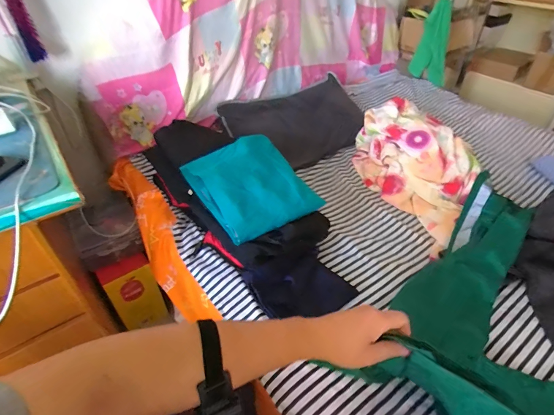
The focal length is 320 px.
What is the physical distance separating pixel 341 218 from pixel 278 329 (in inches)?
25.05

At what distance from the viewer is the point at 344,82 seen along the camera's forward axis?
1603mm

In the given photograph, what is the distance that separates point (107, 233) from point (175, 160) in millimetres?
312

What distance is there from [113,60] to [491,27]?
250.3cm

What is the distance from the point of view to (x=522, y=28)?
213.6 cm

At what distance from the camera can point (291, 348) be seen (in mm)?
384

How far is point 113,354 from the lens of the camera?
0.968 ft

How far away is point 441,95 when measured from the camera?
5.267 feet

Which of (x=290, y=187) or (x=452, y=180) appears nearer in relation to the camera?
(x=290, y=187)

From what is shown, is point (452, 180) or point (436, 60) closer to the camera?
point (452, 180)

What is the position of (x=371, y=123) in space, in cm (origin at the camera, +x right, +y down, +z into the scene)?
(33.7, -30.0, 116.4)

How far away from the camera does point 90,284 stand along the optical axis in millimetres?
920

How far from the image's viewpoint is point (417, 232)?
948 mm

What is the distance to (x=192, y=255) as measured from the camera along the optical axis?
0.82m

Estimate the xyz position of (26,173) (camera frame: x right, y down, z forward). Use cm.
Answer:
(-41.6, -5.7, 53.4)

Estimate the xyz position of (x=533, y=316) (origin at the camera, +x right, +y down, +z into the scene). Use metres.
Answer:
(0.579, 0.247, 0.728)

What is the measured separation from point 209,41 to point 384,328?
1.08 meters

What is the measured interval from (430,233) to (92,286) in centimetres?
99.7

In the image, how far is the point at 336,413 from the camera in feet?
1.84

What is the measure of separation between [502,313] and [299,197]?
20.90 inches

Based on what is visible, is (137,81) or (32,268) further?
(137,81)

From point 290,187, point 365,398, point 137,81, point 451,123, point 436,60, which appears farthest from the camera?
point 436,60

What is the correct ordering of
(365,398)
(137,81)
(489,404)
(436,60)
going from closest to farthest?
(489,404) → (365,398) → (137,81) → (436,60)
